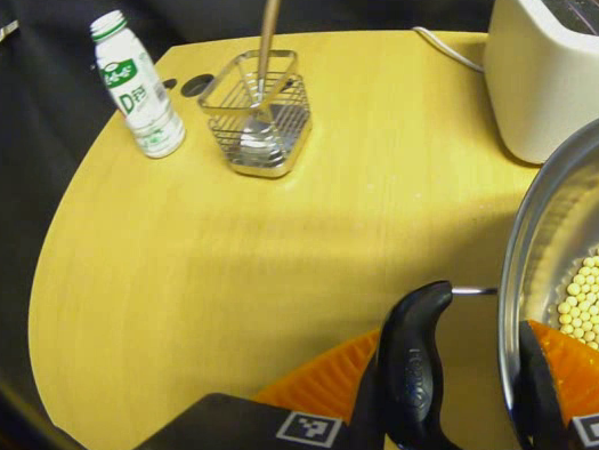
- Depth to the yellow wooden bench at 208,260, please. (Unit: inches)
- 13.7 inches
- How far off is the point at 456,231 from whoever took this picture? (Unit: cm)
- 30.1 centimetres
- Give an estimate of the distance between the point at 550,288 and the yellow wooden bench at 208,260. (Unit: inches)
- 11.3 inches
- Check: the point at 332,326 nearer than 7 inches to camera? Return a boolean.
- false
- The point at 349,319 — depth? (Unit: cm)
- 28.6 centimetres
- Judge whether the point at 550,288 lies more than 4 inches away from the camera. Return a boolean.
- true
